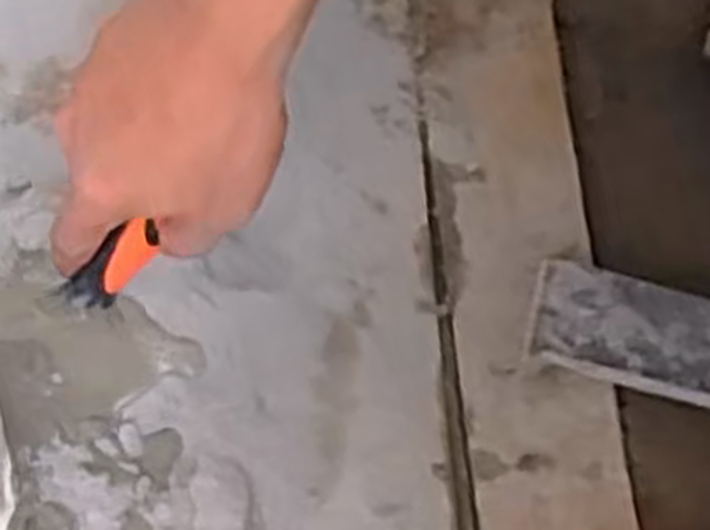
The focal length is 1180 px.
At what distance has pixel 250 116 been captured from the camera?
0.40 m

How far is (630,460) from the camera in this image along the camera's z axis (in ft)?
2.00

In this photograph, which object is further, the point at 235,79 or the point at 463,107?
the point at 463,107

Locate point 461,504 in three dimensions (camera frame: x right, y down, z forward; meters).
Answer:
(0.054, 0.121, 0.597)

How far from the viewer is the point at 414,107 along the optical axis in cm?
67.6

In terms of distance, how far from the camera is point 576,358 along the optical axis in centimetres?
60.5

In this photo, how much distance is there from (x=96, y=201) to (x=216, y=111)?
6.7 centimetres

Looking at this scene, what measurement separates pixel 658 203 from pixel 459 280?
12.5cm

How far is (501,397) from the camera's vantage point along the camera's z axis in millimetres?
619

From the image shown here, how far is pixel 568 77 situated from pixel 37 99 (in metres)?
0.30

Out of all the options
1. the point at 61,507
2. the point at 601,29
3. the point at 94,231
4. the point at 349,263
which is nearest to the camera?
the point at 94,231

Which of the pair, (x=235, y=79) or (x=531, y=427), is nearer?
(x=235, y=79)

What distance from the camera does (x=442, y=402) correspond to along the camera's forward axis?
618mm

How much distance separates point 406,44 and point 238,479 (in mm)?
274

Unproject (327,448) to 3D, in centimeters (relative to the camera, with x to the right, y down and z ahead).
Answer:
(-1.4, 9.5, 60.4)

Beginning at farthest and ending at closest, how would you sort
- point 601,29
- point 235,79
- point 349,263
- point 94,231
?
1. point 601,29
2. point 349,263
3. point 94,231
4. point 235,79

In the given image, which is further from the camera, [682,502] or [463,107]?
[463,107]

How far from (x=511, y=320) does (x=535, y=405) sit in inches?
1.91

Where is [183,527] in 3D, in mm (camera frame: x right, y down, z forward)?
(-82, 125, 557)

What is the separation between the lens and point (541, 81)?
0.69 m

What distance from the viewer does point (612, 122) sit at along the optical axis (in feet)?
2.22

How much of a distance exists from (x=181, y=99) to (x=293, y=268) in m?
0.23

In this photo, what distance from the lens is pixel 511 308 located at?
637 mm
